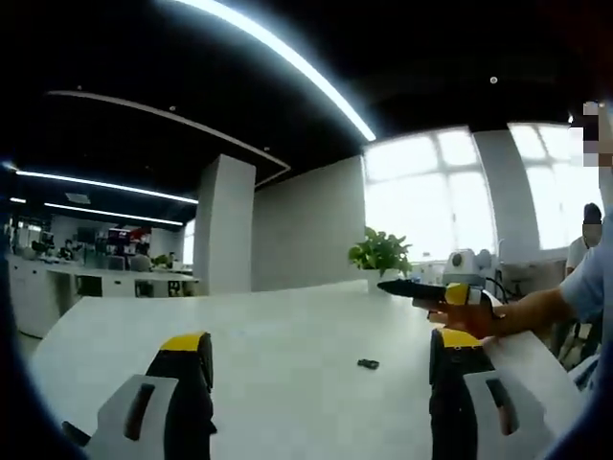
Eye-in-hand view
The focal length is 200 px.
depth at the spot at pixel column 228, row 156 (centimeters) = 303.5
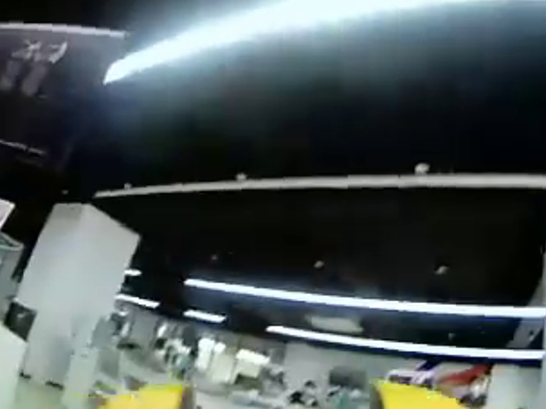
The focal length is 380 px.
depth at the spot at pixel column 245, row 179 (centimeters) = 350.6
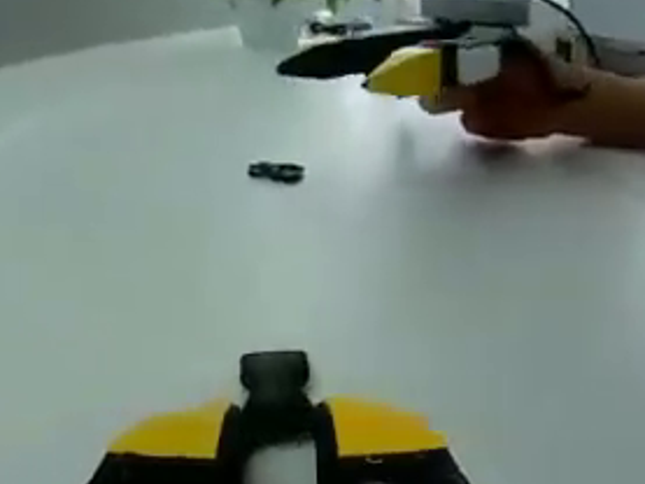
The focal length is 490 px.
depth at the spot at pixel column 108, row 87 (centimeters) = 61.2
